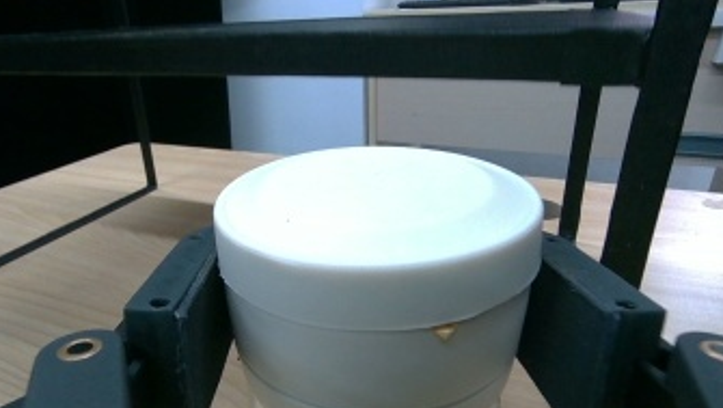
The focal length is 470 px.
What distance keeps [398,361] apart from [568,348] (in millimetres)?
31

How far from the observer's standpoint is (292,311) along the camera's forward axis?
6.7 cm

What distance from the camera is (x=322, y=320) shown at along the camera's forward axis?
65 millimetres

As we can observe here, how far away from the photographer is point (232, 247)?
7.0cm

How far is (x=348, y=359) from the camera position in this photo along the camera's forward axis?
0.067 m

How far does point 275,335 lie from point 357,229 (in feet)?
0.067

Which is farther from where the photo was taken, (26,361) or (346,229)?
(26,361)

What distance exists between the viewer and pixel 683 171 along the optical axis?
1.315 m

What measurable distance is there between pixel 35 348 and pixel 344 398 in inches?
11.14

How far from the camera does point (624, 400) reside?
73mm

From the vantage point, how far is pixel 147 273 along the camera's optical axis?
35.2 centimetres

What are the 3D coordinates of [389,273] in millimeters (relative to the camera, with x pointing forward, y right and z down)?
(62, 4, 9)

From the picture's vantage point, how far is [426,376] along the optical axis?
69mm

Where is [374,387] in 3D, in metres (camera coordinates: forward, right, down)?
(0.069, 0.002, 0.027)

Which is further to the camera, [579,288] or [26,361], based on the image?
[26,361]

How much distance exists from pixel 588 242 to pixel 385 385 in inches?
14.65

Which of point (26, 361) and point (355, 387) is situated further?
point (26, 361)

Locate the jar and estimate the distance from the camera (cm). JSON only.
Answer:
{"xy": [374, 247], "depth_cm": 6.5}
